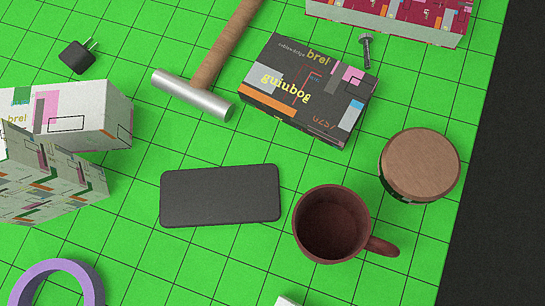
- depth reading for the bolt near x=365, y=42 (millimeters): 510
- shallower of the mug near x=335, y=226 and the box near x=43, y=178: box
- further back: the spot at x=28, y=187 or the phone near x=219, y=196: phone near x=219, y=196
